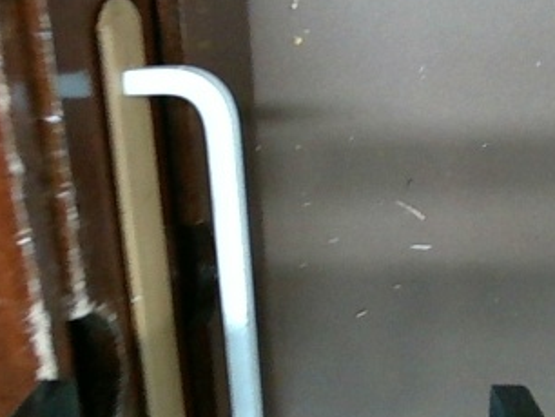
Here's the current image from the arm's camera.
**Please tell me whether the point at (436, 256) or the point at (185, 131) is farther from the camera.
(1) the point at (185, 131)
(2) the point at (436, 256)**
(2)

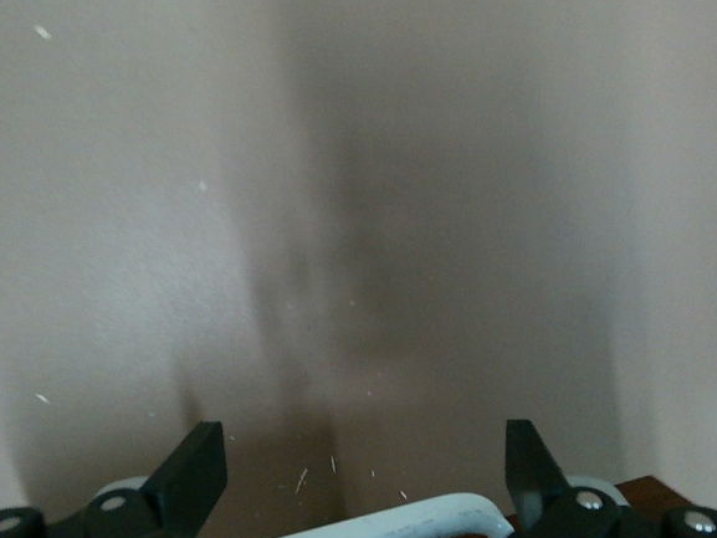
**Please tell me whether the point at (261, 129) or the point at (698, 264) is farther from the camera.
(1) the point at (261, 129)
(2) the point at (698, 264)**
(2)

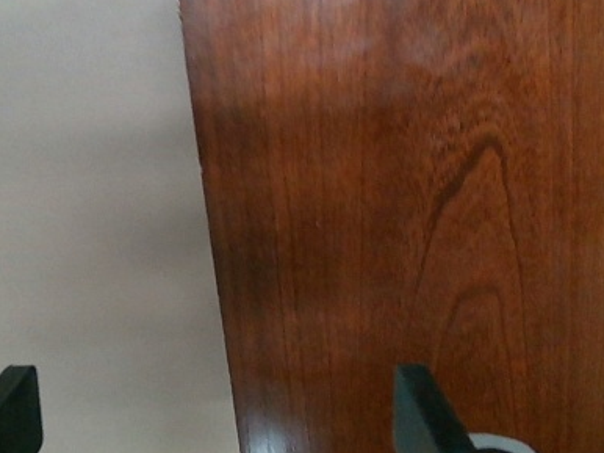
**Please tell me whether the point at (412, 148) or the point at (499, 422) is farther from the camera.
(1) the point at (412, 148)
(2) the point at (499, 422)**
(2)

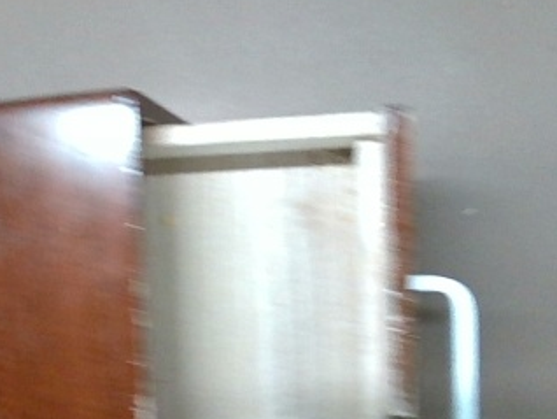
**Please tell me whether the point at (254, 79) or the point at (118, 202) is farther from the camera.
(1) the point at (254, 79)
(2) the point at (118, 202)**
(1)

